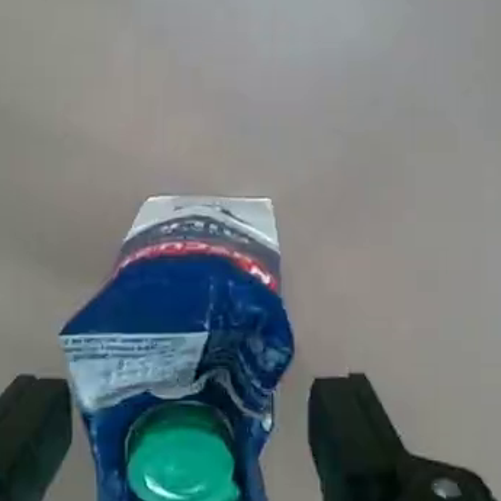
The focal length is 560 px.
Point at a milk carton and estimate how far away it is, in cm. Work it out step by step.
Position in the image: (190, 318)
Edges: (67, 357), (289, 359)
Span in pixels = sqrt((289 - 67)^2 + (359 - 357)^2) = 222 px
True span: about 5.7 cm
Depth = focal length * true span / span in pixels = 560 * 5.7 / 222 = 14.4 cm
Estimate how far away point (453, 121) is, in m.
0.33
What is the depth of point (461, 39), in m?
0.32
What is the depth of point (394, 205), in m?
0.34
